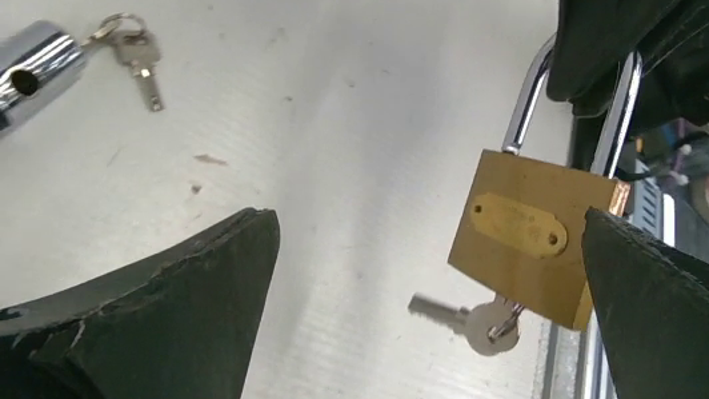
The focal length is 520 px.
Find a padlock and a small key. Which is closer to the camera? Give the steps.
Padlock: pixel (43, 59), depth ~ 20.4 cm
Small key: pixel (137, 51), depth ~ 24.4 cm
Comparison: 20.4 < 24.4
Closer: padlock
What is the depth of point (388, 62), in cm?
34.1
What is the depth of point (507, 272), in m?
0.19
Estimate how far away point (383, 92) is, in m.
0.33
